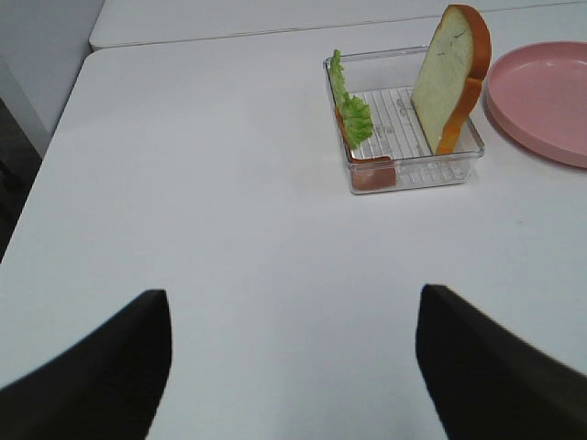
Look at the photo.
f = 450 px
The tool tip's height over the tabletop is 245 millimetres.
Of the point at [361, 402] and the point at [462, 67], the point at [462, 67] is higher.
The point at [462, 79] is 96 millimetres above the tabletop.
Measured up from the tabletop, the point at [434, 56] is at 78 millimetres.
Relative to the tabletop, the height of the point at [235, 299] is 0 millimetres.
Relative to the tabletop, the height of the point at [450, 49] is 103 millimetres.
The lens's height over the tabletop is 357 millimetres.
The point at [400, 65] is 31 millimetres above the tabletop.
